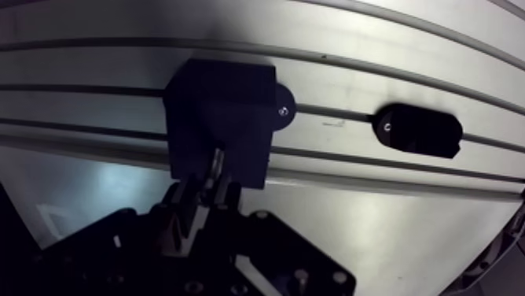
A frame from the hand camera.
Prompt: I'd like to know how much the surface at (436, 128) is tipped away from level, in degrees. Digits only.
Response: 53

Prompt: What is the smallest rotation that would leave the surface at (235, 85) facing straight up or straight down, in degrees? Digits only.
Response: 86

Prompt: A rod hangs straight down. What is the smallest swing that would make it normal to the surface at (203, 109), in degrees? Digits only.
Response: 2

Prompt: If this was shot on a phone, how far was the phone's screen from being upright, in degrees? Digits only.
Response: 56

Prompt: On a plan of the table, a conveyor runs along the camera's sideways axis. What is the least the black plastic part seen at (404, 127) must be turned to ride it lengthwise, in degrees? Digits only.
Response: 3

